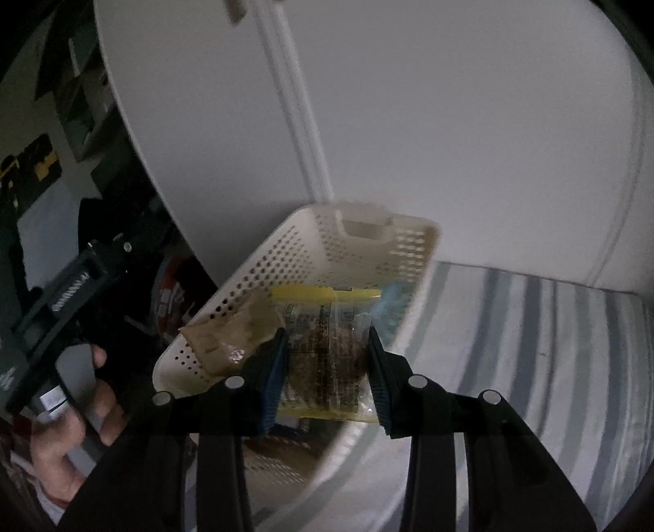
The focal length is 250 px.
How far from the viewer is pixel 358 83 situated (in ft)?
0.705

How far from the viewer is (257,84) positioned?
0.250 m

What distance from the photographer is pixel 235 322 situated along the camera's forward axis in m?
0.237

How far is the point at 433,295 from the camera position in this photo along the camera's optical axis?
313mm

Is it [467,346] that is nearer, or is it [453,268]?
[467,346]

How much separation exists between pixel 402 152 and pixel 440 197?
73mm

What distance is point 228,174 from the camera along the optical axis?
15.13 inches

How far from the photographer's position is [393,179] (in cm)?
28.8

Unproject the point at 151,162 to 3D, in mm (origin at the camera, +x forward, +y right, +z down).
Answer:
(436, -403, -244)

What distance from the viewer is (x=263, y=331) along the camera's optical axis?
0.807 feet

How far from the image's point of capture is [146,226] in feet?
2.424

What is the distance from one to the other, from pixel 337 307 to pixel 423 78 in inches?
9.23

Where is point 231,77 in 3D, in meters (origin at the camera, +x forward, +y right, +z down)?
(0.249, -0.128, -0.256)

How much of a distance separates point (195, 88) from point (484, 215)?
1.472ft

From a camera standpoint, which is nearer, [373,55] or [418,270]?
[373,55]

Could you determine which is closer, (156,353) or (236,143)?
(236,143)

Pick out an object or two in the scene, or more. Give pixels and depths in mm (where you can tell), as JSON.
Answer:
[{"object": "basket", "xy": [262, 278], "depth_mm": 301}, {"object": "tan wrapper", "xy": [229, 332], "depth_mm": 230}, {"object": "clear snack packet", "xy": [325, 364]}]

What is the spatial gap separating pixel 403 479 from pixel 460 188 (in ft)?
1.053
